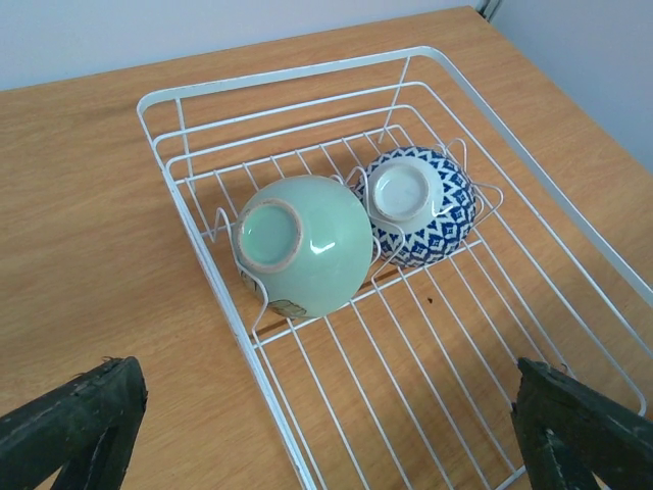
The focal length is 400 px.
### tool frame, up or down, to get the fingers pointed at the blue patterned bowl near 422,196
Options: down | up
down

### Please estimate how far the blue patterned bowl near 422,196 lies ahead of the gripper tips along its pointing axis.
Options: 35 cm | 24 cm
24 cm

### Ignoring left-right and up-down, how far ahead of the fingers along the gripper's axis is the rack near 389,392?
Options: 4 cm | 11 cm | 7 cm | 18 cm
18 cm

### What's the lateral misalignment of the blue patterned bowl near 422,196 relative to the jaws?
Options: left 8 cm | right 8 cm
right 8 cm

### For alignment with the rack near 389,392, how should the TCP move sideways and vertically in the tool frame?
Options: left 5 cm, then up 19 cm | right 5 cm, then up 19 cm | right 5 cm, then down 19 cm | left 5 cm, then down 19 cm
right 5 cm, then down 19 cm

